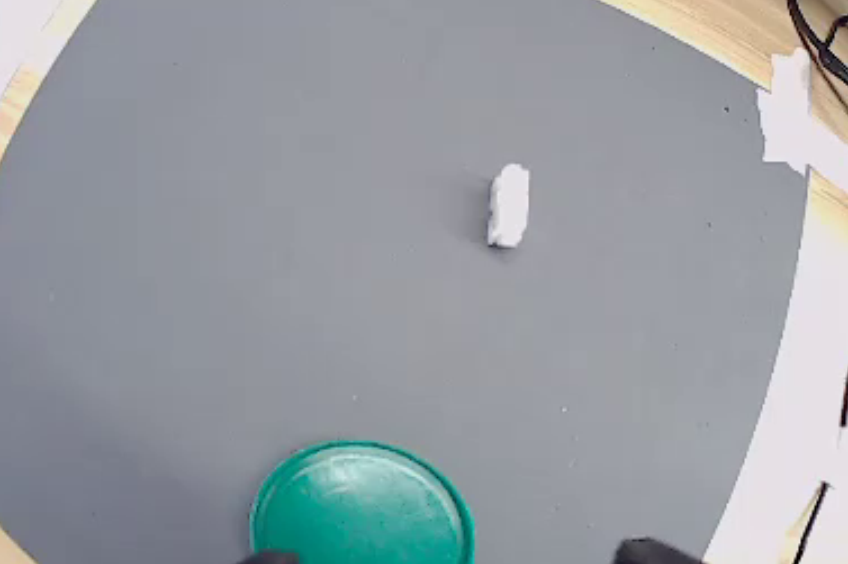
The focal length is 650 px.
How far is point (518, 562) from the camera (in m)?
0.215
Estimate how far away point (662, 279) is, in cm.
25.6
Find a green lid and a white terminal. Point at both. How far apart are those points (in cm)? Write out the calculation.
Green lid: at (363, 531), depth ~ 21.1 cm
White terminal: at (509, 207), depth ~ 24.1 cm
Offset across the image ~ 13.3 cm
Depth offset = 24.1 - 21.1 = 3.0 cm
Distance = sqrt(offset across the image**2 + depth offset**2) = sqrt(13.3**2 + 3.0**2) = 13.6 cm
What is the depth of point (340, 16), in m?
0.279
